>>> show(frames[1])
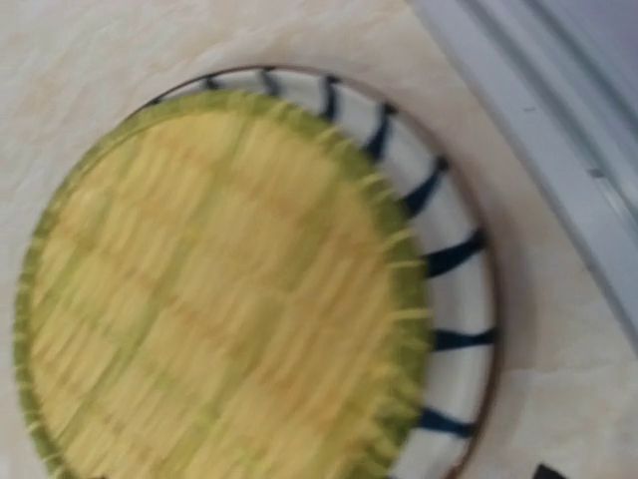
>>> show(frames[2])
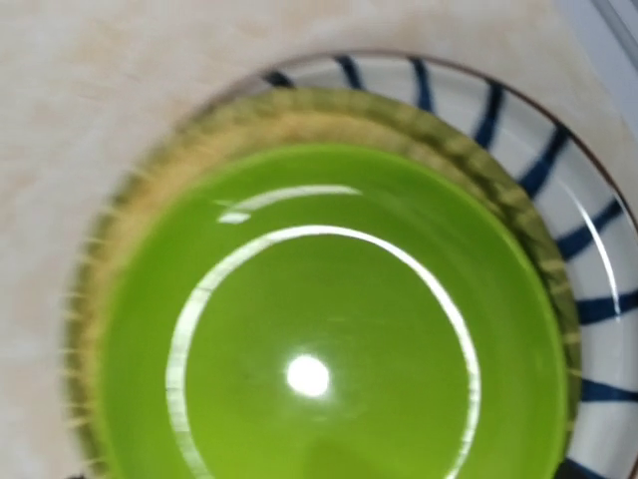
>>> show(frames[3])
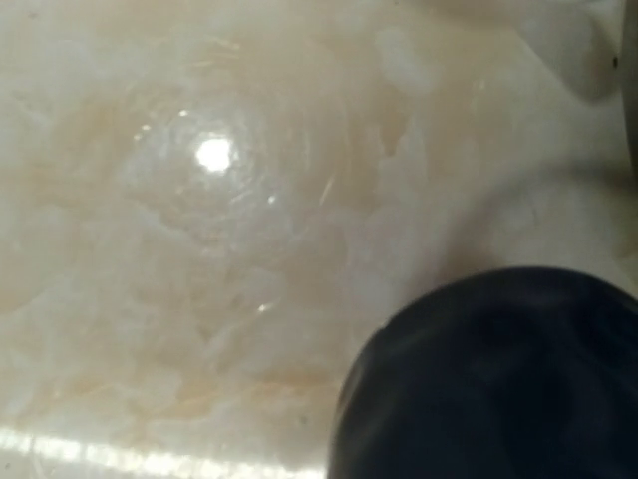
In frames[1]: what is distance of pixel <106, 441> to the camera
Approx. 183 mm
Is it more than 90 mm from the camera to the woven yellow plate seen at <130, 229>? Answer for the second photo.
Yes
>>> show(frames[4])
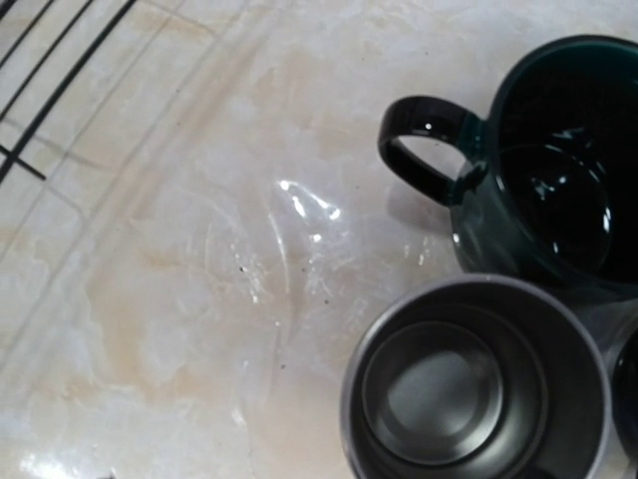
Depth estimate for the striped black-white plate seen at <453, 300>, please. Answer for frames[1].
Approx. 164 mm
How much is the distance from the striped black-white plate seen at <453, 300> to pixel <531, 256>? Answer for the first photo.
Approx. 43 mm
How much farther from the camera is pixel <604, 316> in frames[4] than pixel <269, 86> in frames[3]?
56 mm
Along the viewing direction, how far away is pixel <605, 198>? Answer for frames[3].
Approx. 155 mm
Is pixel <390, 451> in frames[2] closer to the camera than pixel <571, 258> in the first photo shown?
Yes
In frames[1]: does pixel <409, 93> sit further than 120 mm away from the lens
Yes
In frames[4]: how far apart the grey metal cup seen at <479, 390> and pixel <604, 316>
Approx. 69 mm
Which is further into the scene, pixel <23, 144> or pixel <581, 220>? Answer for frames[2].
Pixel <23, 144>
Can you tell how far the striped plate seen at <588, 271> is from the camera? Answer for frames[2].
Approx. 153 mm
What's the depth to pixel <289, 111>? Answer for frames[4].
Approx. 247 mm
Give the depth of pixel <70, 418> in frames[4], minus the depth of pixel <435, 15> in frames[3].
64 mm
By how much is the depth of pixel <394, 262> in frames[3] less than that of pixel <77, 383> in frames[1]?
38 mm
